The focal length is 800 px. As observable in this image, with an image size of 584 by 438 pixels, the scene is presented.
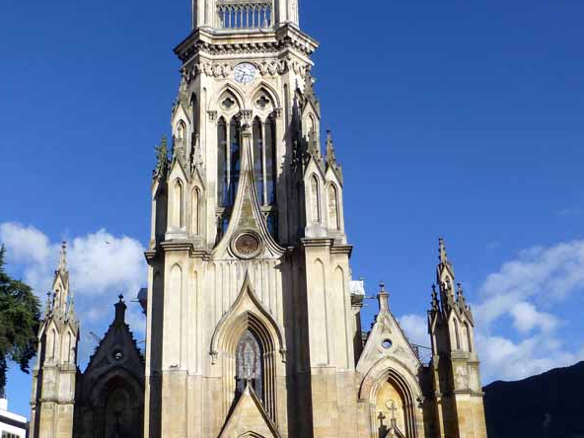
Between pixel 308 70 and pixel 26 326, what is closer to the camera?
pixel 26 326

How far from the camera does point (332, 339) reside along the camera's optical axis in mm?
38278

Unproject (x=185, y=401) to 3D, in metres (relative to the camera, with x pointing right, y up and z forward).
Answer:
(-4.96, -8.53, 36.78)

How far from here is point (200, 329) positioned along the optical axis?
39386mm

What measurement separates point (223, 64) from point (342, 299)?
1734 cm

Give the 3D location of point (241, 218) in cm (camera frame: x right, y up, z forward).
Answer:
(-274, 2, 4295)

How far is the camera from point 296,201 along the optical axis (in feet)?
141

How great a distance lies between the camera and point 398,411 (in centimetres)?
4024

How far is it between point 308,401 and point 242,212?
11006 mm

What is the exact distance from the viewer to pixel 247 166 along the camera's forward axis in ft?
150

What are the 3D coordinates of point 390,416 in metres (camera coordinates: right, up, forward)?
(4.87, -9.87, 40.02)

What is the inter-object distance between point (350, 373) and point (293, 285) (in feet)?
18.1

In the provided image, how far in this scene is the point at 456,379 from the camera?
128ft

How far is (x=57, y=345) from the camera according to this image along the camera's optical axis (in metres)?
39.7

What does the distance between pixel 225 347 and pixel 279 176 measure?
10774mm

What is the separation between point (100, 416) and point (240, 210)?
43.2 ft

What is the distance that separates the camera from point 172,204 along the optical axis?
41.2 metres

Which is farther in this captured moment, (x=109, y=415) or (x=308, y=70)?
(x=308, y=70)

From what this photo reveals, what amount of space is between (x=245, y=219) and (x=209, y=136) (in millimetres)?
6385

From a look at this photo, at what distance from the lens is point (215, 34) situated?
4869 centimetres
